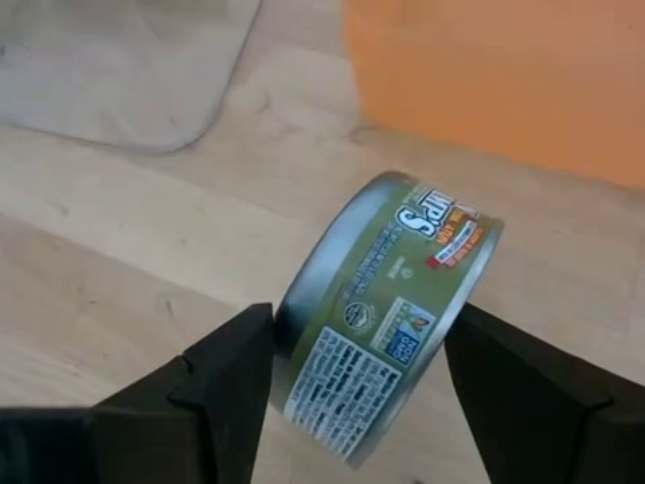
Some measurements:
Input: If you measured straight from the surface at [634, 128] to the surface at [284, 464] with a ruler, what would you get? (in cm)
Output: They're about 20.6 cm apart.
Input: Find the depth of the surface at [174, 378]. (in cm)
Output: It's roughly 6.6 cm from the lens.
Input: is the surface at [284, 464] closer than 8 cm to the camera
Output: no
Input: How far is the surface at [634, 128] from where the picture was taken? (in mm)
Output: I'd say 193 mm.
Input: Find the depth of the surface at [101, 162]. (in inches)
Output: 8.6 in, roughly.
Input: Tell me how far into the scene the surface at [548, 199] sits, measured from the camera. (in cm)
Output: 19.7 cm.
